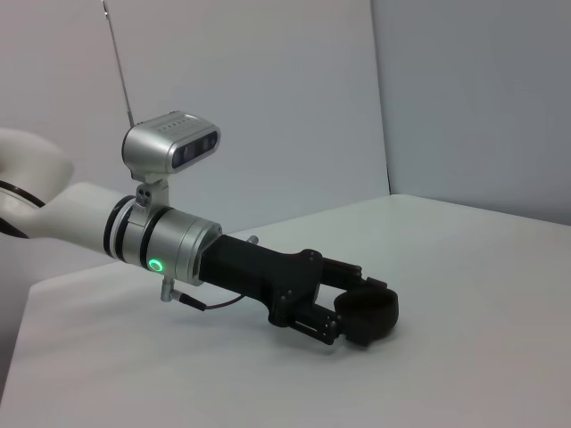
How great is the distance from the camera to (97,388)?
0.419m

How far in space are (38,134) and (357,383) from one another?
0.551 metres

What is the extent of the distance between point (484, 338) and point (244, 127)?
0.512 meters

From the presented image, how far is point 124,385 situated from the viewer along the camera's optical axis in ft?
1.365

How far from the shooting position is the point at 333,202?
895mm

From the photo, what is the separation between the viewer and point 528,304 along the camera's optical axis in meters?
0.450

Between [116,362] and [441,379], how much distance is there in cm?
26.4

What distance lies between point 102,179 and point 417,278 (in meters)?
0.457

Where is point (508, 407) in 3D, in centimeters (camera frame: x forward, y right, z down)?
(32.2, 12.8, 11.4)

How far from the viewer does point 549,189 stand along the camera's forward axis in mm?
660

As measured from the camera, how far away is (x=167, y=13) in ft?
2.428

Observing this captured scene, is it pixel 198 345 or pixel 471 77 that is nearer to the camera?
pixel 198 345

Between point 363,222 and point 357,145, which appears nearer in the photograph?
point 363,222

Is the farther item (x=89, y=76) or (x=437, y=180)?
(x=437, y=180)

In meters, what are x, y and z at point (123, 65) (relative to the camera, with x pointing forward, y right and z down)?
(0.733, -0.226, -0.202)

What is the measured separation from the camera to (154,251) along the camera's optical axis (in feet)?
1.431

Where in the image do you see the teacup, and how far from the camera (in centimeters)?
[375,308], 43.0 centimeters

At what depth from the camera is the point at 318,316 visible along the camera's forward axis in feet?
1.340
